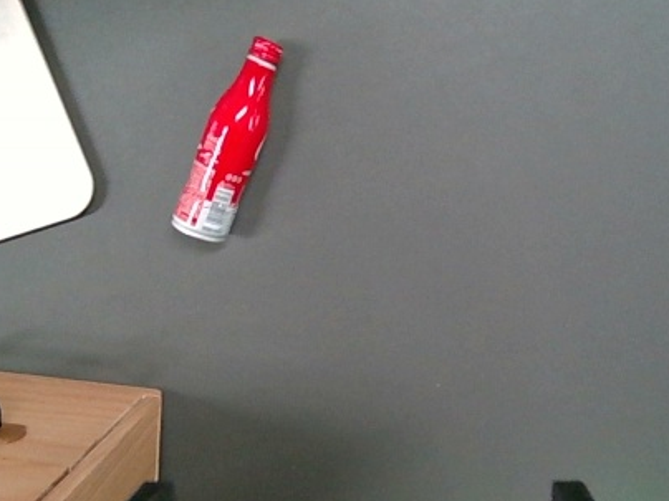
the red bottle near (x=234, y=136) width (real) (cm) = 5.0
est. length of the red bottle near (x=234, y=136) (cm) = 18.7
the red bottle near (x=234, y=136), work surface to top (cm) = 4.1
